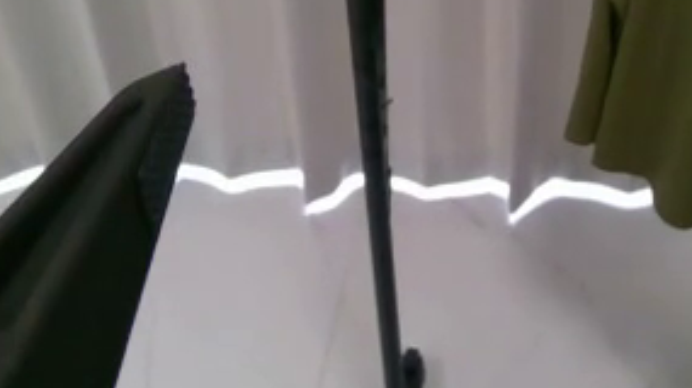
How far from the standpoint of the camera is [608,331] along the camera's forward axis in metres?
1.32

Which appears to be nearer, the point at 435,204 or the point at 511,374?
the point at 511,374

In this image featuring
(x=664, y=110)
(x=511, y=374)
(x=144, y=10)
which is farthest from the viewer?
(x=144, y=10)

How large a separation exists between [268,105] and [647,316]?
837 millimetres

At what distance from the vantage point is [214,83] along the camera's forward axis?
63.39 inches

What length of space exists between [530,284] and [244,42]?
71.6 cm

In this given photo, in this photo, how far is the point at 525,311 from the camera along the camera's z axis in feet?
4.50

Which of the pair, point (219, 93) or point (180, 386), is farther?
point (219, 93)

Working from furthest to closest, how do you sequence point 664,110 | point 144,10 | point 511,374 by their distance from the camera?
1. point 144,10
2. point 511,374
3. point 664,110

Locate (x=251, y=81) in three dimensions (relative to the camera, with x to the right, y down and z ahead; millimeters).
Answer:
(-185, -229, 1599)

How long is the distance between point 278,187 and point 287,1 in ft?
1.36

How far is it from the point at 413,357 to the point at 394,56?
0.57 m

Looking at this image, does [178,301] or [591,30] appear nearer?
[591,30]

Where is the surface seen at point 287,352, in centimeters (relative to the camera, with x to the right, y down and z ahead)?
(-9.0, 26.1, 135.5)

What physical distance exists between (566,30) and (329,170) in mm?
573

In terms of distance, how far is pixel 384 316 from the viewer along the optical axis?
0.94 metres

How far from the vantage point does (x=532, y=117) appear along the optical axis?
152.8 centimetres

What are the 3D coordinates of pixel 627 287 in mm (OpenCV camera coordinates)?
(509, 169, 1393)

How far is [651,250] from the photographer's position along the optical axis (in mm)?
1456

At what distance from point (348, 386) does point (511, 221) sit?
48.6 centimetres

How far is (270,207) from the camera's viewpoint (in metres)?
1.64

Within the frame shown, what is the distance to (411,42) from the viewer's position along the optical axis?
1.49 metres

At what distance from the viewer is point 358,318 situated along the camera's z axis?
55.14 inches
